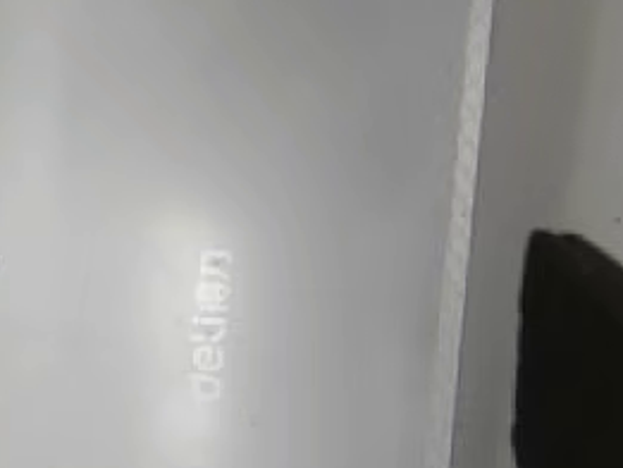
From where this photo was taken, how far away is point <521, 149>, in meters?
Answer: 0.195 meters
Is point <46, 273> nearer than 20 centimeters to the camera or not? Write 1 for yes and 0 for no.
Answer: 1
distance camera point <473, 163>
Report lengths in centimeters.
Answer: 19.6 centimeters
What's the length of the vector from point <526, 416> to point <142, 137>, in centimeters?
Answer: 6.5 centimeters
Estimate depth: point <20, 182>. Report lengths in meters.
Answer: 0.160 meters
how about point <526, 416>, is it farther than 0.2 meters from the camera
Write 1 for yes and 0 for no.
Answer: 0
